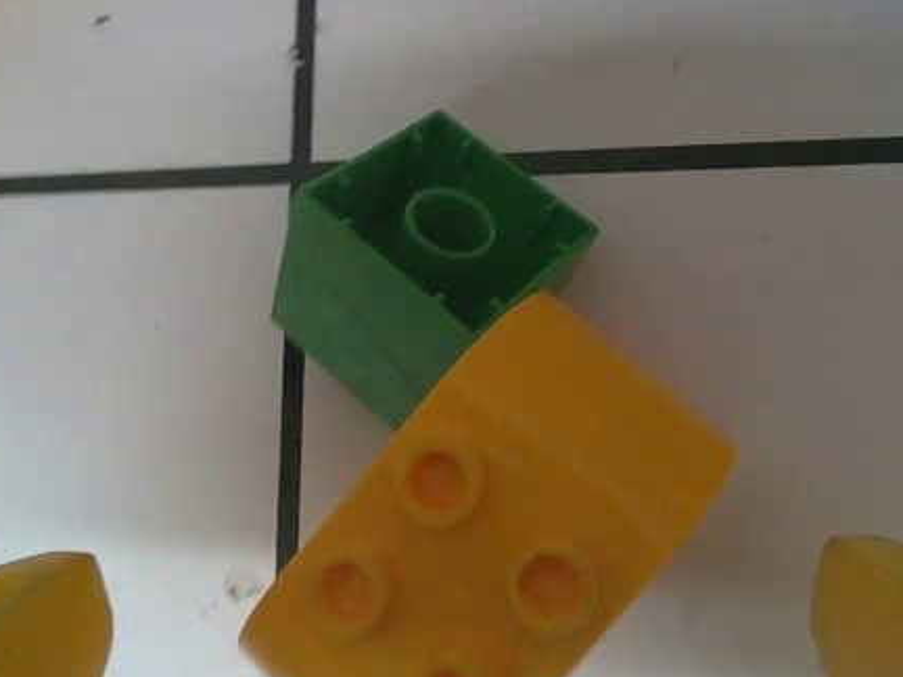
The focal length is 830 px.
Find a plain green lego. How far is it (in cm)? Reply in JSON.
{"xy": [423, 237], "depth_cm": 11.3}
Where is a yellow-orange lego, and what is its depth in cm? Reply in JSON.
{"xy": [548, 477], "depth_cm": 8.9}
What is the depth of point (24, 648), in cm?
7.7
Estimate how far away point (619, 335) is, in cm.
12.7
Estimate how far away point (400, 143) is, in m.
0.118
